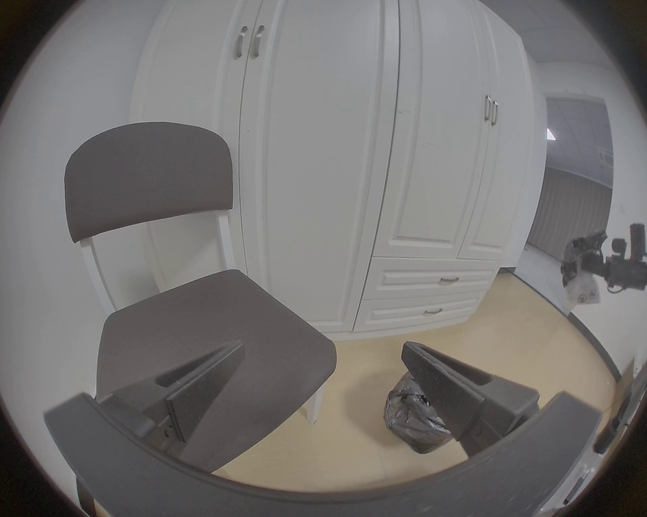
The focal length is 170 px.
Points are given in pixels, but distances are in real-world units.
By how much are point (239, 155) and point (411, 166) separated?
473 mm

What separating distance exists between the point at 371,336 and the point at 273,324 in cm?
62.4

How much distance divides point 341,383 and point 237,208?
70.3cm

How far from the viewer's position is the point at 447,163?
17.22 inches

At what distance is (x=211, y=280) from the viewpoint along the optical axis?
1.259 feet

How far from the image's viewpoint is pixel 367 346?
0.748 metres

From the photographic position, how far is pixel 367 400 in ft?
1.700

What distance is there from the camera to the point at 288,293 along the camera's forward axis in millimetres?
594

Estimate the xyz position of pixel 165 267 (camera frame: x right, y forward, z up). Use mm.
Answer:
(-552, 483, -28)

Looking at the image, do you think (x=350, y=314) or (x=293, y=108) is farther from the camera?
(x=350, y=314)

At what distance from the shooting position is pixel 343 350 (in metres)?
0.723

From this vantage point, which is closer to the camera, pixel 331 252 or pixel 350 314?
pixel 331 252

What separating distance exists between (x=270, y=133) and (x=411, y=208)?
0.453 m

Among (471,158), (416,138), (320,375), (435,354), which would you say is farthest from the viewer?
(471,158)

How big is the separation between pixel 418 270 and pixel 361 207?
340 mm

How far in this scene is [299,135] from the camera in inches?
14.86

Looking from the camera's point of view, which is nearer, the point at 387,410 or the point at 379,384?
the point at 387,410

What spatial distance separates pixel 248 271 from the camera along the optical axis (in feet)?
1.759

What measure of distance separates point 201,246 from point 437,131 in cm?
80.0

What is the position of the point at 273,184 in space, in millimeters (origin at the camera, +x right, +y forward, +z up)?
(-128, 428, 194)

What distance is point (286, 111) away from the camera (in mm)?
346

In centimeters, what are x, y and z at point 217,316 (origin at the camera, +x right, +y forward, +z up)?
(-19.6, 28.7, -10.7)

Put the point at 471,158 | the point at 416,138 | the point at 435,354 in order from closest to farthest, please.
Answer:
the point at 435,354, the point at 416,138, the point at 471,158
